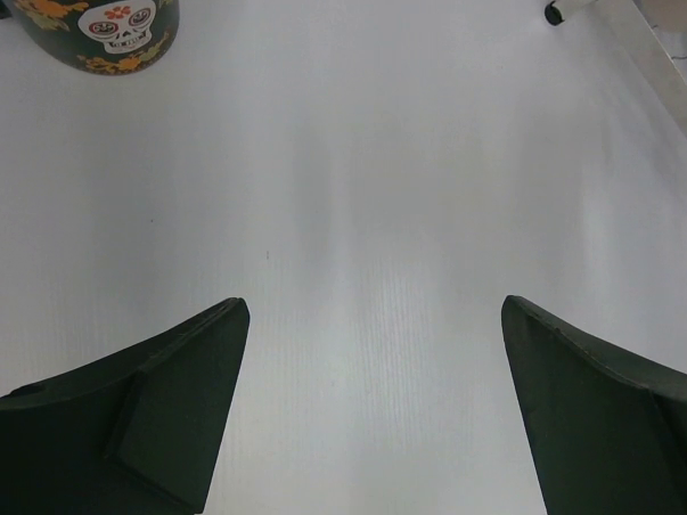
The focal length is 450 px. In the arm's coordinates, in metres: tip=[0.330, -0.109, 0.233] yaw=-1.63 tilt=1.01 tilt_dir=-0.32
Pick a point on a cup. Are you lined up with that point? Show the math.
Cup: at (105, 25)
Spot straight below the gripper: (274, 298)
Gap right in the image ≈ -0.109 m
Gap up in the image ≈ 0.155 m
Image right, in the arm's axes = (cos(yaw), sin(yaw)) = (cos(-1.63), sin(-1.63)) = (-0.059, -0.998)
Image up, in the arm's axes = (-sin(yaw), cos(yaw)) = (0.998, -0.059)
Move = gap right × image right + gap up × image up = -0.109 × (-0.059, -0.998) + 0.155 × (0.998, -0.059) = (0.161, 0.100) m
New position = tip + move = (0.330, -0.109) + (0.161, 0.100) = (0.491, -0.009) m
Length of the move = √(0.161² + 0.100²) = 0.190 m
Lined up (within 0.02 m)? 0.190 ≥ 0.02, so no
